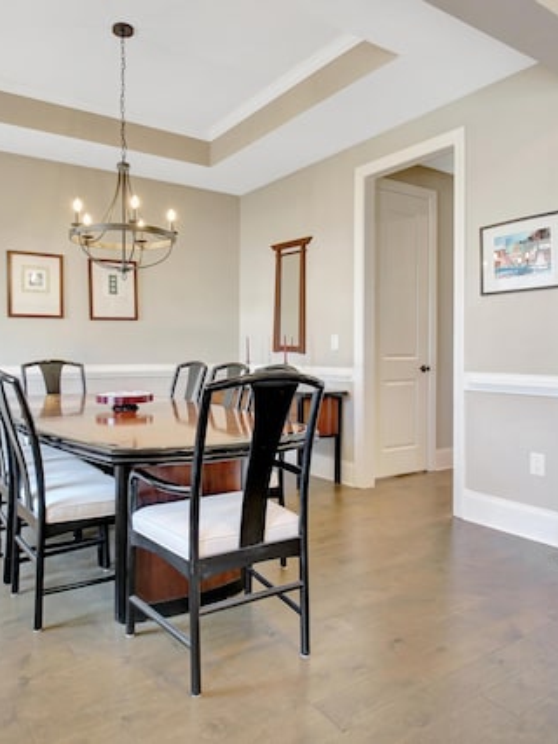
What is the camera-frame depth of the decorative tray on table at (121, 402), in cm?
305.1
